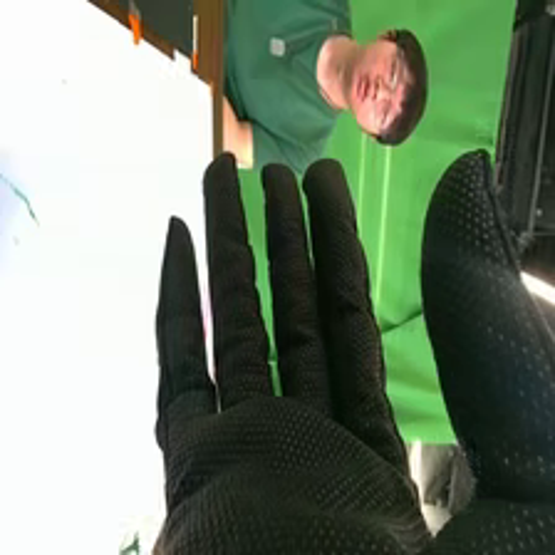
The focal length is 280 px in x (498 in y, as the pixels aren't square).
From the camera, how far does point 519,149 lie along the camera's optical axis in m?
2.31

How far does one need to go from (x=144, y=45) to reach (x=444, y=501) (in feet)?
13.59

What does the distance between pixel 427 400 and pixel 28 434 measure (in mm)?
1505

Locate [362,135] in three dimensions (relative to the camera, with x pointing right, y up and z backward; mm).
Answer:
(393, 375, -1326)

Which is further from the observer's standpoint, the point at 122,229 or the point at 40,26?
the point at 122,229

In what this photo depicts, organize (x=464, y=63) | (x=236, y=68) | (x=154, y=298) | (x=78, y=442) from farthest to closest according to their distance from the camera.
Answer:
(x=464, y=63) → (x=236, y=68) → (x=154, y=298) → (x=78, y=442)

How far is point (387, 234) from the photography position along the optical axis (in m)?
1.36

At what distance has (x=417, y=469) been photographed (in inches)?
144.61

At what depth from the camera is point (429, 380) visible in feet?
4.43

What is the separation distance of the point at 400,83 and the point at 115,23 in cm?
67.8

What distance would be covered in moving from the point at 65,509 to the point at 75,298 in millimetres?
79

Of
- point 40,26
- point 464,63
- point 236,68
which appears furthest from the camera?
point 464,63

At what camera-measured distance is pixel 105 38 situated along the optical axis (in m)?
0.20

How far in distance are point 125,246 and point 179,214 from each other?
10.1cm

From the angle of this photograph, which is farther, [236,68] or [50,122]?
[236,68]

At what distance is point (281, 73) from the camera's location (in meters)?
0.88

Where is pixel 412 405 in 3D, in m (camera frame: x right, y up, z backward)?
(0.645, -0.355, -1.358)

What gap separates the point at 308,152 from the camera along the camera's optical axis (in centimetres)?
93.1

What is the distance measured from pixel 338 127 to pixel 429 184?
46.5 centimetres

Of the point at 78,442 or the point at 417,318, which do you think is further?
the point at 417,318

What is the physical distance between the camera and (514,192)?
91.61 inches

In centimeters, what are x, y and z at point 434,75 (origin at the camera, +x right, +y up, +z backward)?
(71.5, 52.0, -128.4)

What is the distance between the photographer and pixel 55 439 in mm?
175
